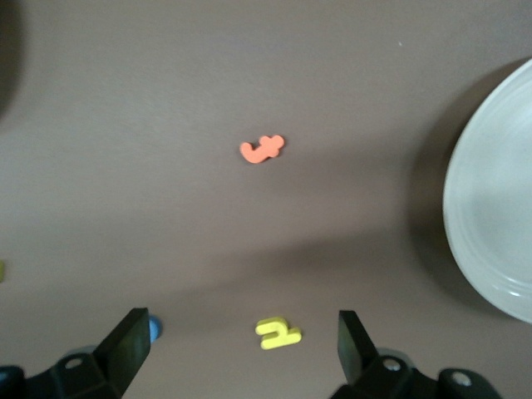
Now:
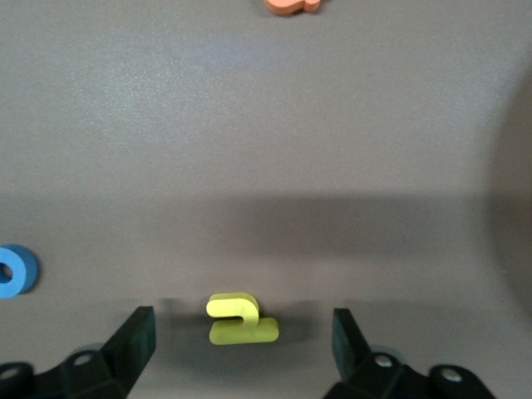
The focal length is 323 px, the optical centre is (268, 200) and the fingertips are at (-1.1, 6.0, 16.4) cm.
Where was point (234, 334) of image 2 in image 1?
[275, 342]
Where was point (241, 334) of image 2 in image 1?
[279, 341]
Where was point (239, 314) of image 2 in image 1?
[276, 330]
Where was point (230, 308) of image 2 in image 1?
[270, 328]
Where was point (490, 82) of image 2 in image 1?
[395, 168]
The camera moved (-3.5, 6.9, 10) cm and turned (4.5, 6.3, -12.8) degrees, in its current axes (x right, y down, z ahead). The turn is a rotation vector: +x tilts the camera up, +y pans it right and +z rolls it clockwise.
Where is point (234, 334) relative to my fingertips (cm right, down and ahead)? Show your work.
Same point in image 1: (275, 342)
Lens distortion: small
Corrected for the turn = (275, 342) rotated by (-4.5, -6.3, 12.8) degrees = (203, 369)
Shift in y = 369 - 334 = 35 px
Pixels from centre = 369 - 200 = 169 px
Depth = (focal length * move down - pixels from centre * move ahead) / shift = (323 * 6.9 - 169 * 10) / 35 = (2228.7 - 1690) / 35 = 538.7 / 35 = 15.4 cm
Right of the camera = (x - centre x) * depth / focal length = (234 - 268) * 15.4 / 323 = -1.6 cm
Down from the camera = (y - centre y) * depth / focal length = (334 - 200) * 15.4 / 323 = 6.4 cm
From the fingertips = (right, down, depth) - fingertips = (-1.6, 6.4, 15.4) - (-1.1, 6.0, 16.4) = (-0.5, 0.4, -1.0) cm
Would closing now pinch that exact spot? yes
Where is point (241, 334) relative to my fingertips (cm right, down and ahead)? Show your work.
Same point in image 1: (279, 341)
Lens distortion: small
Corrected for the turn = (279, 341) rotated by (-4.5, -6.3, 12.8) degrees = (207, 368)
Shift in x = 207 - 241 = -34 px
Pixels from centre = 207 - 268 = -61 px
Depth = (focal length * move right - pixels from centre * move ahead) / shift = (323 * (-3.5) - (-61) * 10) / (-34) = (-1130.5 - (-610)) / (-34) = -520.5 / (-34) = 15.3 cm
Right of the camera = (x - centre x) * depth / focal length = (241 - 268) * 15.3 / 323 = -1.3 cm
Down from the camera = (y - centre y) * depth / focal length = (334 - 200) * 15.3 / 323 = 6.3 cm
From the fingertips = (right, down, depth) - fingertips = (-1.3, 6.3, 15.3) - (-1.1, 6.0, 16.4) = (-0.2, 0.3, -1.1) cm
Would closing now pinch that exact spot? yes
